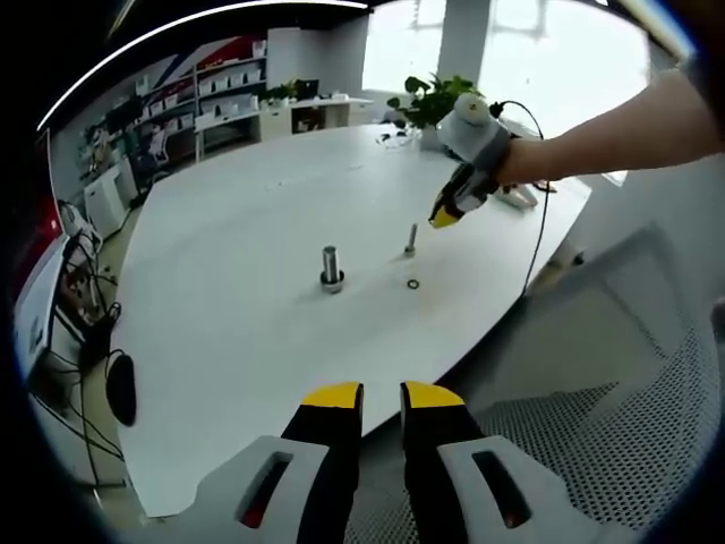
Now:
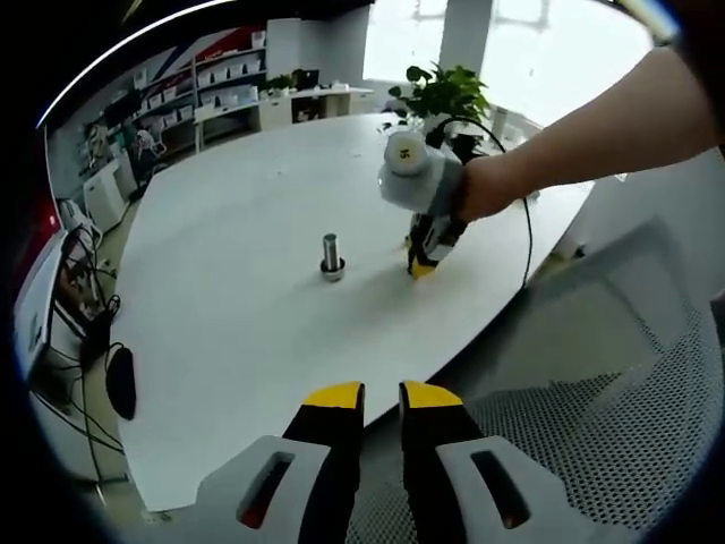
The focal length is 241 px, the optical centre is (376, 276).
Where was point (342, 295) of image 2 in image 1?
[342, 305]
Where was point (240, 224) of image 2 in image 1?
[241, 235]
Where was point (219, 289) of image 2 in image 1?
[219, 299]
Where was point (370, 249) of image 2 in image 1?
[370, 261]
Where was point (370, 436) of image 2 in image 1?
[370, 445]
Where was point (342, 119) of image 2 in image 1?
[341, 130]
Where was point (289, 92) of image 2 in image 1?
[289, 102]
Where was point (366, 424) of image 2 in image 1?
[365, 431]
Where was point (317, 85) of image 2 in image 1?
[317, 95]
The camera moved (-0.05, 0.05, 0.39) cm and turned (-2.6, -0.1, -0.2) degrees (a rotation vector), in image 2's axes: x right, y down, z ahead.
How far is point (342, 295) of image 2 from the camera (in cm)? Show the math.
In image 1: (342, 305)
Lens distortion: small
Without the rotation = (342, 305) rotated by (2.6, 0.1, 0.2) degrees = (342, 294)
Disparity in y = 294 − 295 = -1 px, too small to triangulate
Depth by eye ≈ 32.5 cm
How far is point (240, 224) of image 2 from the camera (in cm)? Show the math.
In image 1: (241, 235)
Lens distortion: too large to triangulate
Depth by eye ≈ 41.5 cm
